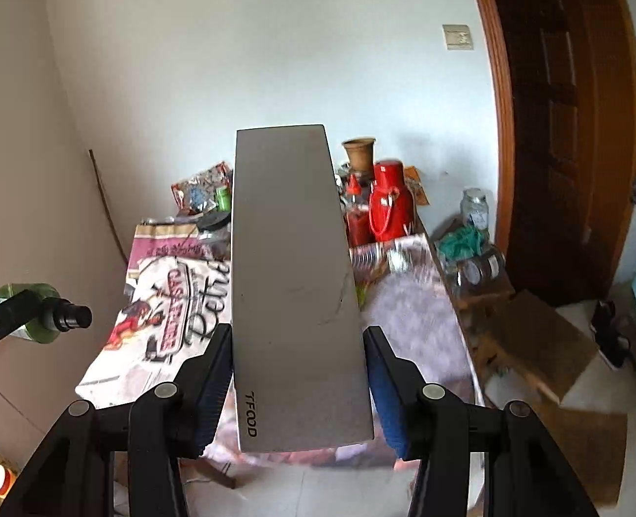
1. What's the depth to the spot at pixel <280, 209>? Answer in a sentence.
That's 12.8 cm.
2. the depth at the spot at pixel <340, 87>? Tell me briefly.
Maybe 77.4 cm.
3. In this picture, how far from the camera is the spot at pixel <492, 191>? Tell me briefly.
90.8 cm.
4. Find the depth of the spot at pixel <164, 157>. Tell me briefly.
About 88.9 cm from the camera.
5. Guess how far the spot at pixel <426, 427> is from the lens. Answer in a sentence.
It's about 6.5 cm away.
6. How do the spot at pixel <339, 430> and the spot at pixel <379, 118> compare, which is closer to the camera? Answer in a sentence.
It looks like the spot at pixel <339, 430> is nearer.
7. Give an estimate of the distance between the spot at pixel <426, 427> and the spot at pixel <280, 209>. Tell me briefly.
Estimated: 10.0 cm.
